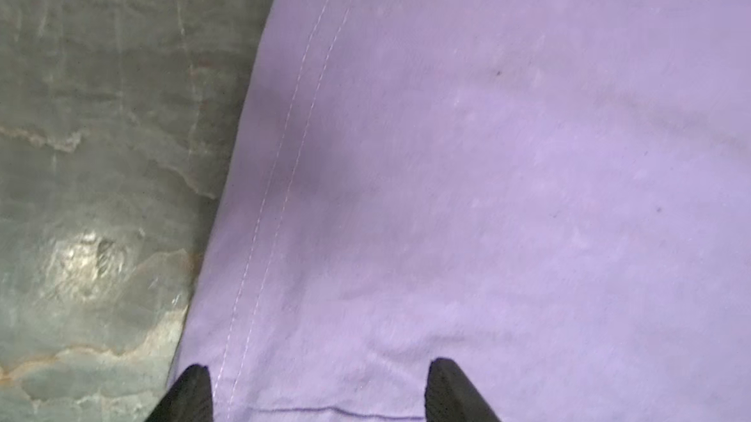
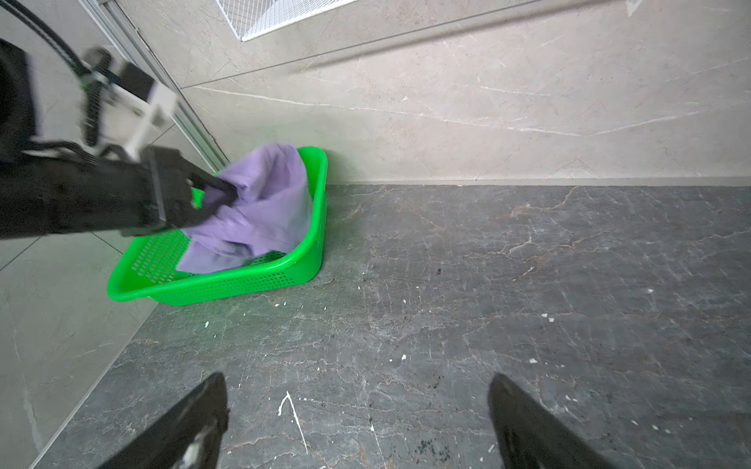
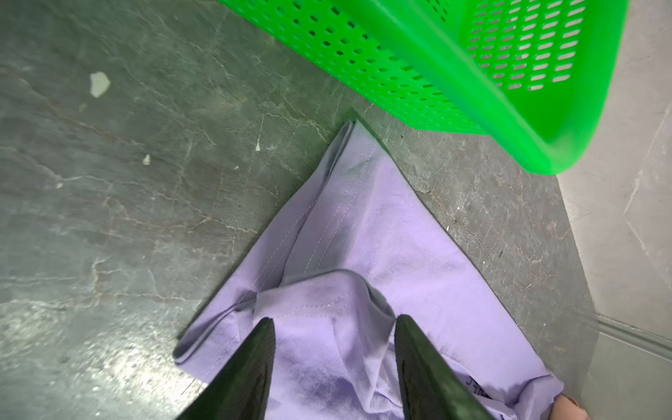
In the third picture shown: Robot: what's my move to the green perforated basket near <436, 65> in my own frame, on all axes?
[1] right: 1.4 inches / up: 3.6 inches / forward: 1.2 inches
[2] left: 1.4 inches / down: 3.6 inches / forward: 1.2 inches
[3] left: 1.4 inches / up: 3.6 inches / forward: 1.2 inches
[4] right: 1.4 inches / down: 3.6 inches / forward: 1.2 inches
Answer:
[1]
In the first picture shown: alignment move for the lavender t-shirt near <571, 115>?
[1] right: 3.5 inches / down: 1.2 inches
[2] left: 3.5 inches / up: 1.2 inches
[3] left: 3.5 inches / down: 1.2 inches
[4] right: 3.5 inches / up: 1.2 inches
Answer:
[4]
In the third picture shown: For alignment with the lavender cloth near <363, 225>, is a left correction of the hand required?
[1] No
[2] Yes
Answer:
[1]
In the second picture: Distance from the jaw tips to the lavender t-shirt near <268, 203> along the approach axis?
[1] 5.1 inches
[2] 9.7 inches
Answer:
[2]
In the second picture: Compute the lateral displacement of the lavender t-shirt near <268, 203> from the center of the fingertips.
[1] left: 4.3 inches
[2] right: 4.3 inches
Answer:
[1]
